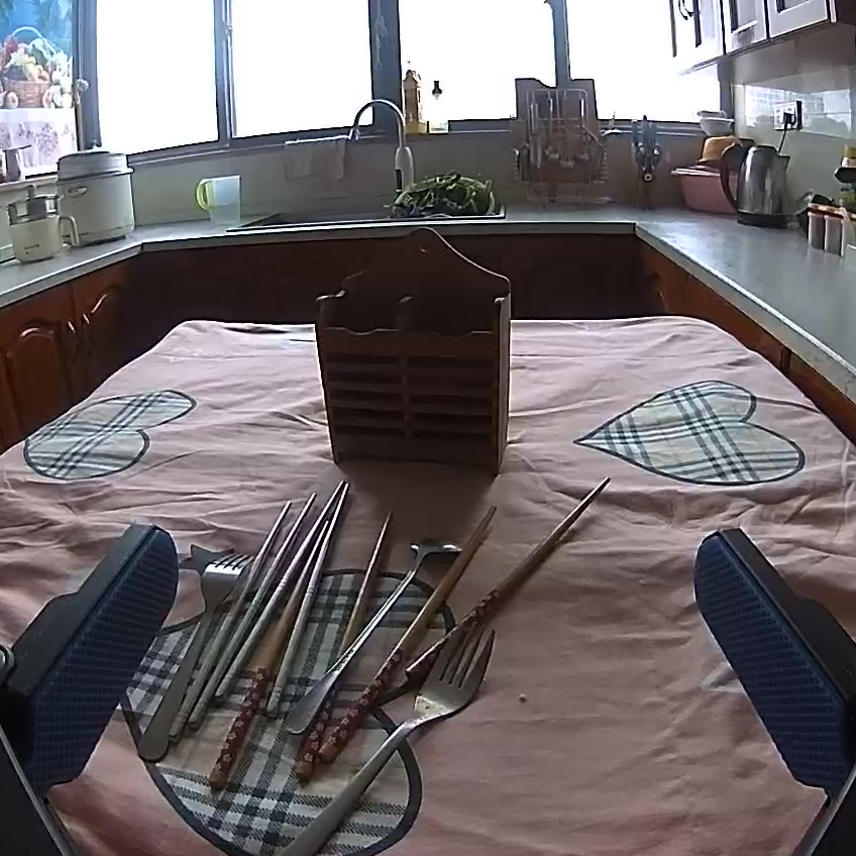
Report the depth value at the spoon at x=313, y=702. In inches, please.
10.5 inches
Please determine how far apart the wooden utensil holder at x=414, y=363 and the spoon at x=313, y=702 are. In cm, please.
27.1 centimetres
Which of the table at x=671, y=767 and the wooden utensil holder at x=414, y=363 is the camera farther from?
the wooden utensil holder
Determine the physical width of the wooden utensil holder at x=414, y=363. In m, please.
0.153 metres
